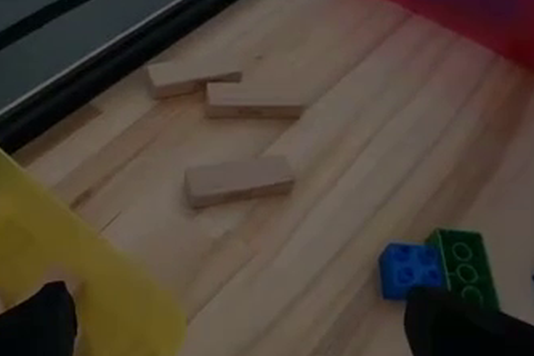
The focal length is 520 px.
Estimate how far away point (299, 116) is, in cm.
41.8
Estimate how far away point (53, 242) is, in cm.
32.9
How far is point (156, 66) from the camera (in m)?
0.421
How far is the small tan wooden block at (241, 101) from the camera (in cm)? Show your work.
Real size: about 7.6 cm
Opposite edges: (207, 101), (302, 101)
Size in the image = 302 - 207 = 95 px
Depth = focal length * real size / size in the image = 520 * 7.6 / 95 = 41.6 cm
